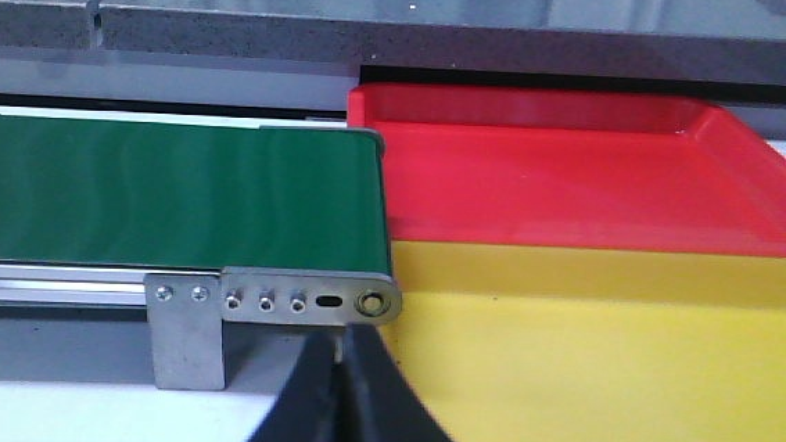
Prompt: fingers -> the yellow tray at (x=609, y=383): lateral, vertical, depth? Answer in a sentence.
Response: Move 13.1 centimetres right, 13.8 centimetres down and 19.2 centimetres forward.

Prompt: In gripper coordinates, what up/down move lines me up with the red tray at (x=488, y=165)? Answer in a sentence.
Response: For the arm to point straight at the red tray at (x=488, y=165), its up/down shift in the tool frame is 9.9 centimetres down.

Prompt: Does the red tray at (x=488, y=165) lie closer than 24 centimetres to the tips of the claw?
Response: no

